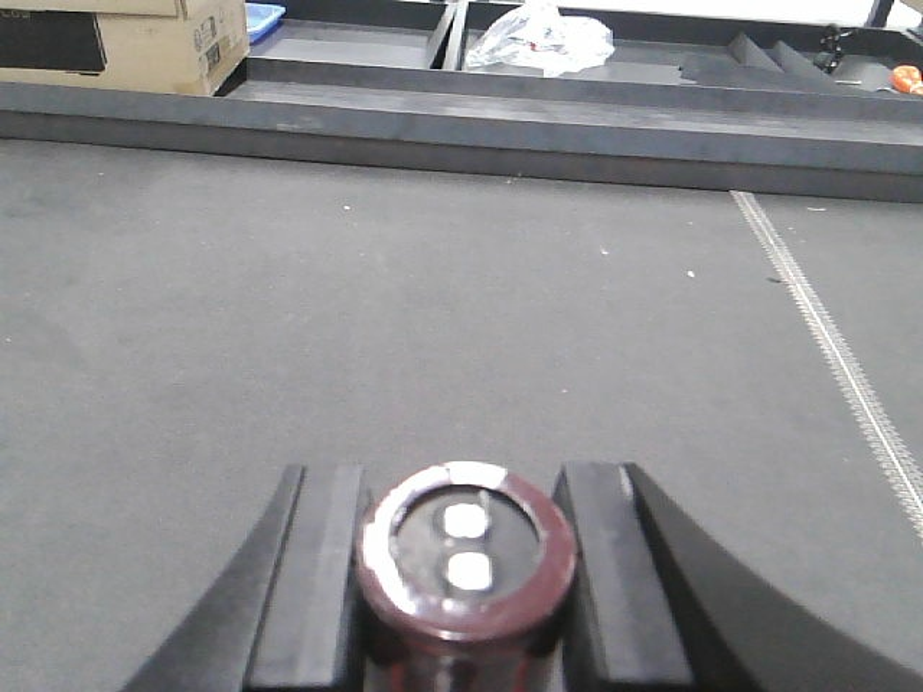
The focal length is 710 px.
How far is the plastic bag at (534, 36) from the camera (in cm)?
151.5
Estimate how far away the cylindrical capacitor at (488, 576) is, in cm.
8.7
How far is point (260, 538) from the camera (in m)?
0.09
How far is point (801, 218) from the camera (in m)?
0.86
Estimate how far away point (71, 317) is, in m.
0.65
